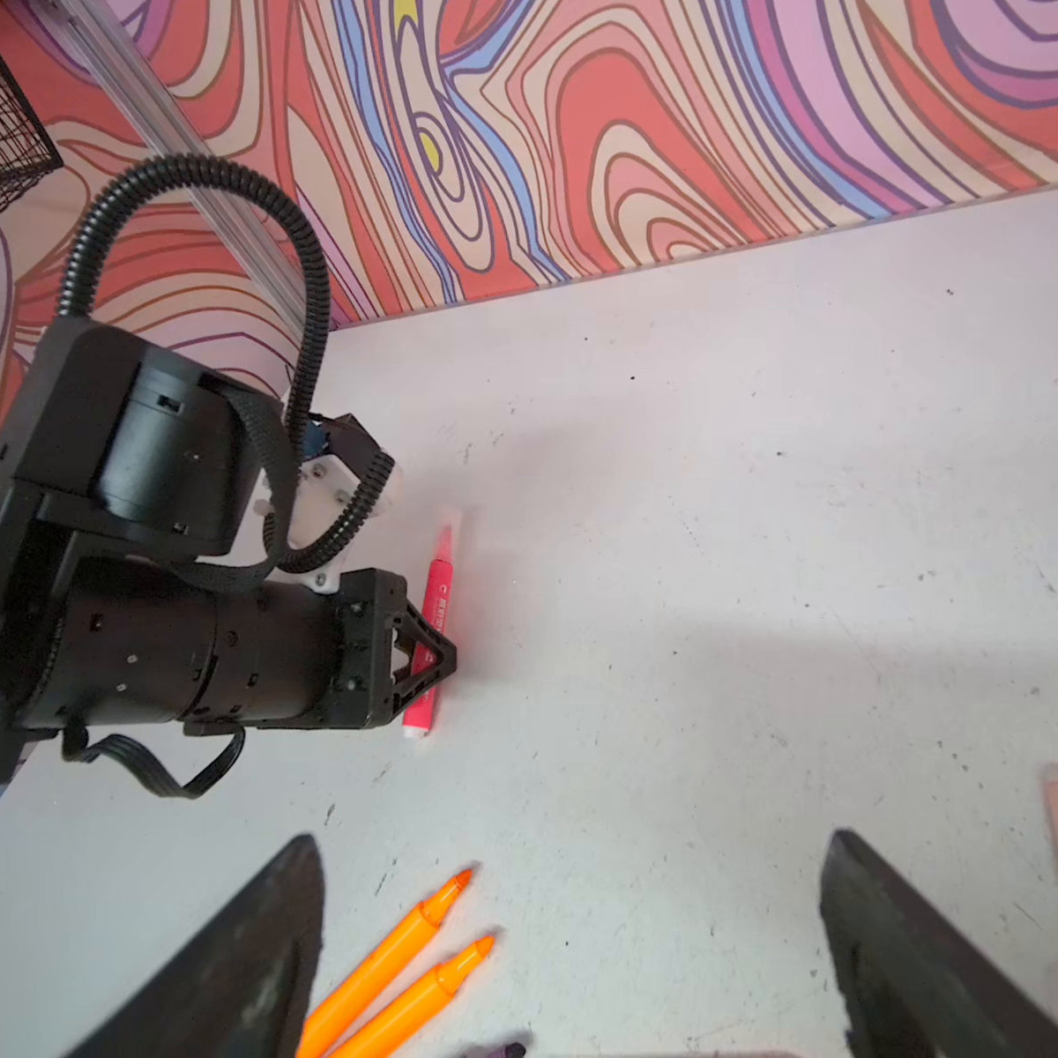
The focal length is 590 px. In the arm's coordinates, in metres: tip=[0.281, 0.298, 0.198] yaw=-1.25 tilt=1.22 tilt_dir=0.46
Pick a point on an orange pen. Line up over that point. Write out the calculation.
Orange pen: pixel (353, 997)
Where the gripper would land: (746, 1002)
Gap right in the image ≈ -0.174 m
Gap up in the image ≈ 0.005 m
Image right, in the arm's axes = (cos(yaw), sin(yaw)) = (cos(-1.25), sin(-1.25)) = (0.315, -0.949)
Image up, in the arm's axes = (-sin(yaw), cos(yaw)) = (0.949, 0.315)
Move = gap right * image right + gap up * image up = -0.174 * (0.315, -0.949) + 0.005 * (0.949, 0.315) = (-0.050, 0.167) m
New position = tip + move = (0.281, 0.298) + (-0.050, 0.167) = (0.231, 0.465) m
Length of the move = sqrt((-0.050)^2 + 0.167^2) = 0.174 m
Lined up before moving (within 0.02 m)? 0.174 >= 0.02, so no
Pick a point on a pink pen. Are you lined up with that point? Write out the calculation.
Pink pen: pixel (435, 585)
Where the gripper would land: (746, 1002)
Gap right in the image ≈ -0.167 m
Gap up in the image ≈ 0.217 m
Image right, in the arm's axes = (cos(yaw), sin(yaw)) = (cos(-1.25), sin(-1.25)) = (0.315, -0.949)
Image up, in the arm's axes = (-sin(yaw), cos(yaw)) = (0.949, 0.315)
Move = gap right * image right + gap up * image up = -0.167 * (0.315, -0.949) + 0.217 * (0.949, 0.315) = (0.153, 0.227) m
New position = tip + move = (0.281, 0.298) + (0.153, 0.227) = (0.434, 0.525) m
Length of the move = sqrt(0.153^2 + 0.227^2) = 0.274 m
Lined up (within 0.02 m)? 0.274 >= 0.02, so no
